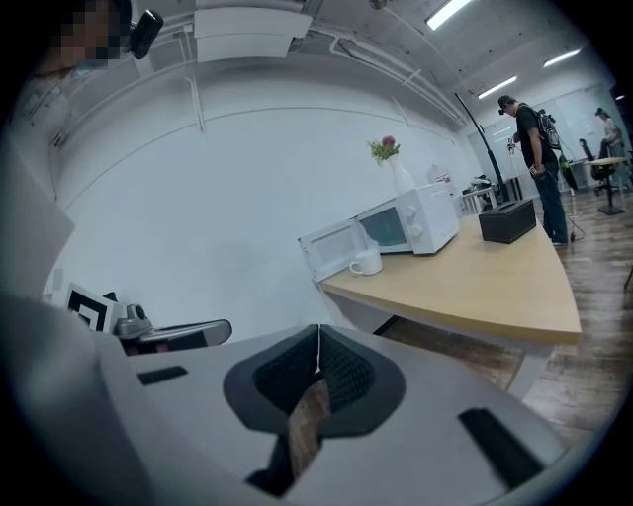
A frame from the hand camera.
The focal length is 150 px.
Depth estimate for the cup at x=366, y=262, please. -> 57.8 centimeters
Please report the distance between the lens and the spot at pixel x=295, y=315. -> 90.6 centimeters
How far back from the lens is the spot at pixel x=419, y=321? -> 29.7 centimeters
The spot at pixel x=195, y=170 is how far from the cup at x=366, y=262? -> 115.5 centimeters
